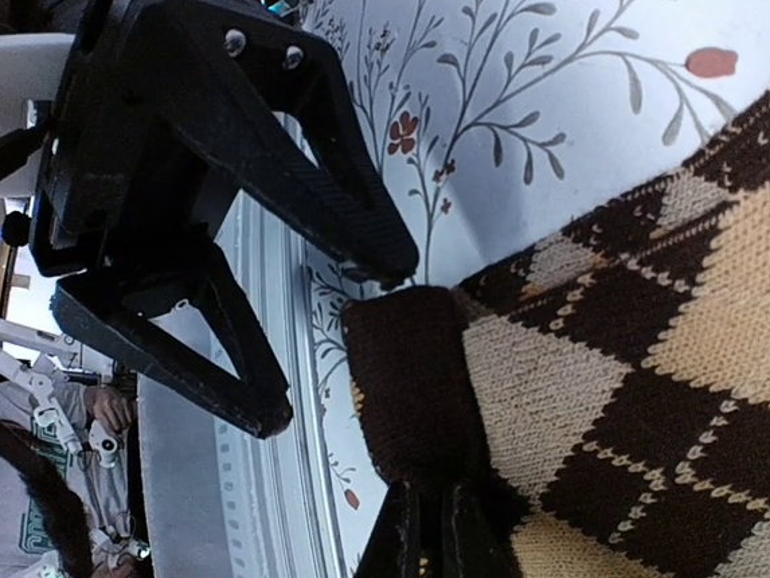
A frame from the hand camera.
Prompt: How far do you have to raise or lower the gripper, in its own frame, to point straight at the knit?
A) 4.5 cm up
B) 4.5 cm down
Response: A

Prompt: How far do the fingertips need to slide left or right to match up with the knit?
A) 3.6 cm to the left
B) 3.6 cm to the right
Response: B

